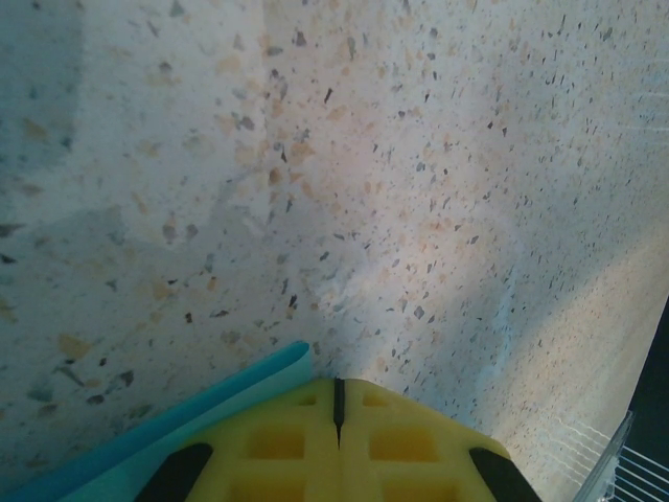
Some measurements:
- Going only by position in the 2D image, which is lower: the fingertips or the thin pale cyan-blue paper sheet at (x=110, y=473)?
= the thin pale cyan-blue paper sheet at (x=110, y=473)
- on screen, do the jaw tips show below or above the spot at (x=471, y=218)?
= below
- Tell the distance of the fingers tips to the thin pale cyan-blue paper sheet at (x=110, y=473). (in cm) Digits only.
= 4.8
